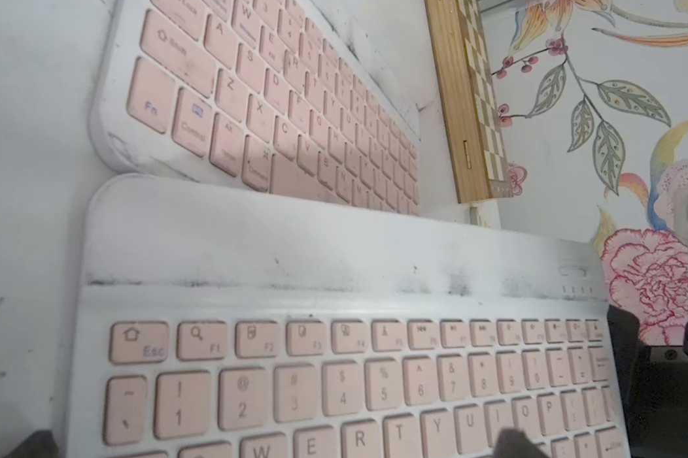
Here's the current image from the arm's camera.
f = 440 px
[request] The wooden chessboard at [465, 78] closer than 0.3 m to the fingertips? Return a boolean.
[reply] false
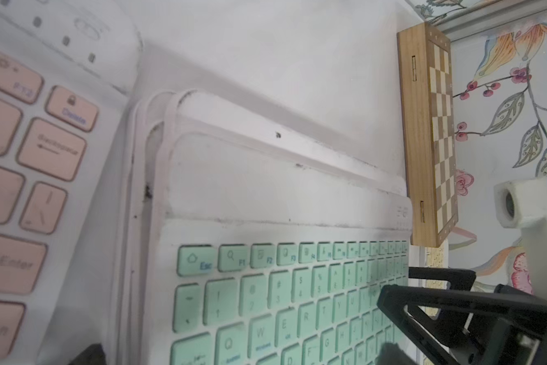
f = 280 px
[request] The mint keyboard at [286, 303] closer than 0.09 m to the fingertips? Return a boolean.
[reply] true
